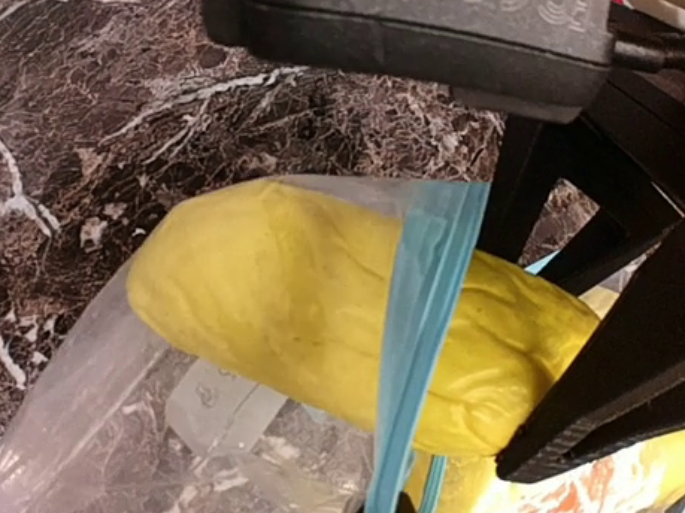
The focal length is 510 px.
- Are the camera and the long glossy yellow vegetable located at (306, 309) separated by more than 20 cm?
- no
- Give the depth of the blue zipper strip located at (430, 287) relative to the camera. Measure in centimeters.
- 9.9 cm
- What depth does the camera see the spot at pixel (214, 243) at in centimeters?
- 10.6 cm
